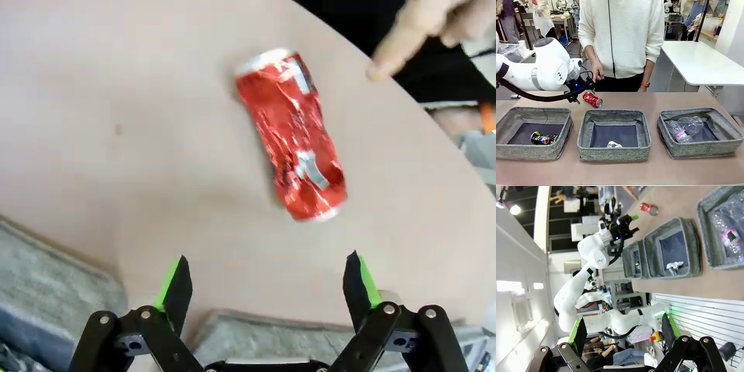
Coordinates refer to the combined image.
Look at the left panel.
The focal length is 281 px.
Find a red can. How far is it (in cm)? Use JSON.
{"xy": [293, 136], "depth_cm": 20.0}
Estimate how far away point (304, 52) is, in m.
0.230
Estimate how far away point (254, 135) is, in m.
0.227
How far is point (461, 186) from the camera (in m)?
0.350
